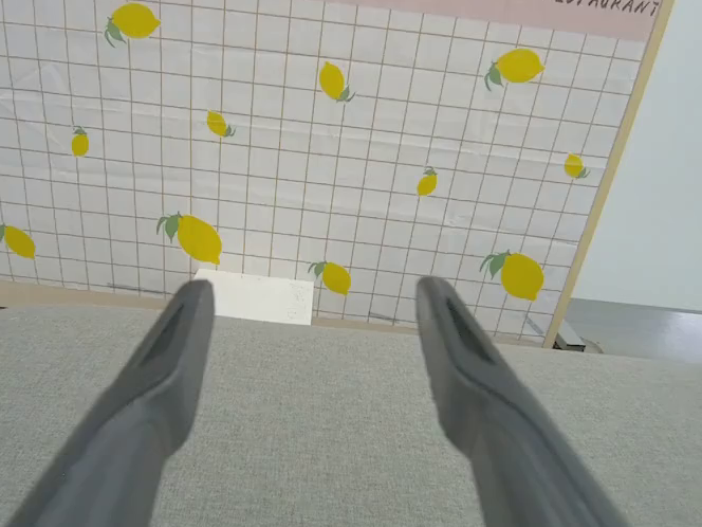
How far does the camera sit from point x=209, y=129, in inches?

33.0 inches

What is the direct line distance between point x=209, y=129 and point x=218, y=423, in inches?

24.8 inches

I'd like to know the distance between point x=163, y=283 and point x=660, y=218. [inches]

40.5 inches

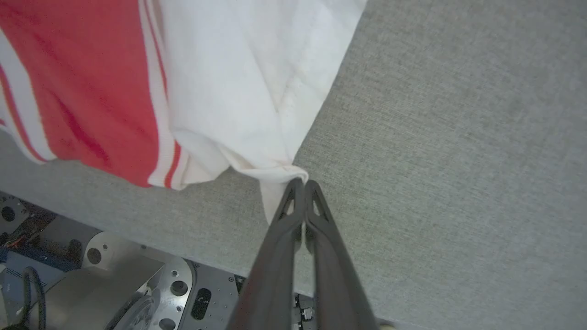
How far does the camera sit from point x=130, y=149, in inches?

4.3 inches

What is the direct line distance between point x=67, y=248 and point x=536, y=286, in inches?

23.4 inches

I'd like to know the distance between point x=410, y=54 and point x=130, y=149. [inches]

5.5 inches

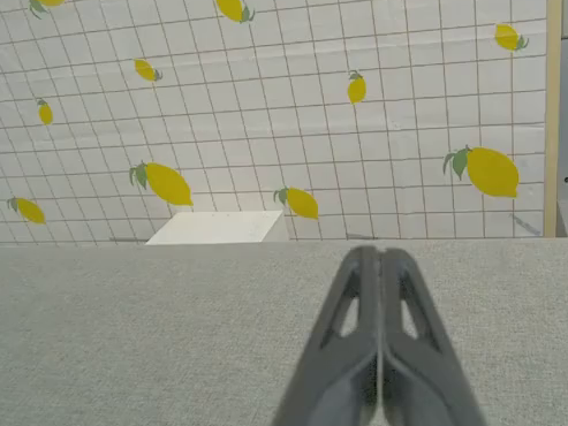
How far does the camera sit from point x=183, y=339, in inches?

14.7 inches

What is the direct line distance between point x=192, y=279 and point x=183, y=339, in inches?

3.3 inches

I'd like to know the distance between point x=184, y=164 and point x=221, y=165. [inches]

2.9 inches

